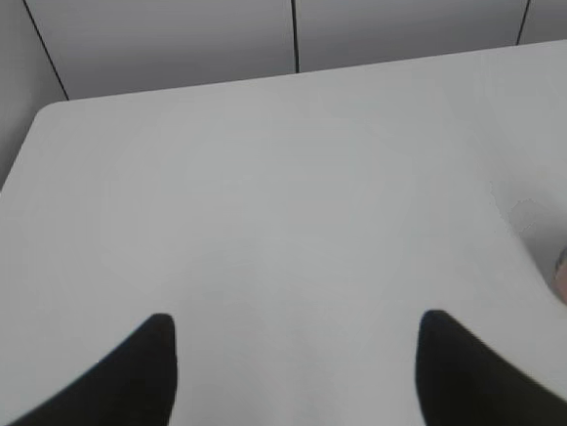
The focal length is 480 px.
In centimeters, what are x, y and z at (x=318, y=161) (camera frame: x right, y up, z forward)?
(4.3, 6.3, 58.9)

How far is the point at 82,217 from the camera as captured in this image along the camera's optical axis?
55.1 cm

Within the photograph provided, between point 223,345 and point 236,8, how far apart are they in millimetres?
531

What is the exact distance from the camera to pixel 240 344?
0.42m

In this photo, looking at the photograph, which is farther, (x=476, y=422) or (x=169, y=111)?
(x=169, y=111)

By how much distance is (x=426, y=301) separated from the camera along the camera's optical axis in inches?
17.18

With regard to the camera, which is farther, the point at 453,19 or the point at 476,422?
the point at 453,19

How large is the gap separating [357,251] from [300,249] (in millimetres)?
58

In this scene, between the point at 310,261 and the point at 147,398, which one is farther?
the point at 310,261

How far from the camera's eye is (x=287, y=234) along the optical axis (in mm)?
508

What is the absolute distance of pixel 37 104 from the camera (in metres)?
0.74

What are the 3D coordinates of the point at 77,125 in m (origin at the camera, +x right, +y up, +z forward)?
(-0.292, 0.124, 0.686)

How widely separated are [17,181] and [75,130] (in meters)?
0.11

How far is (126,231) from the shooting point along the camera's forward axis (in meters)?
0.53

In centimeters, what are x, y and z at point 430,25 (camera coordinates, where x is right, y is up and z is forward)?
(24.0, 30.4, 78.1)

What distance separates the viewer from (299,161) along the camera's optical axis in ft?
1.94

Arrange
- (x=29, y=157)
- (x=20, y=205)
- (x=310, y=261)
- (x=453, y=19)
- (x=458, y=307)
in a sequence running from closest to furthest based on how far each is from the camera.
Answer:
(x=458, y=307), (x=310, y=261), (x=20, y=205), (x=29, y=157), (x=453, y=19)

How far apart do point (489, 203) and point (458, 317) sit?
0.505 feet

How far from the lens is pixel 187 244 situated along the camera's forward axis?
20.00 inches

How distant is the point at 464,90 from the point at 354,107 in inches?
6.20

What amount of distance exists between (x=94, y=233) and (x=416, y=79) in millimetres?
489

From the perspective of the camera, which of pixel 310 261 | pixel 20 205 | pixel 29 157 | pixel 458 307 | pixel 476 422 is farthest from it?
pixel 29 157

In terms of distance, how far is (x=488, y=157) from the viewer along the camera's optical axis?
569 mm
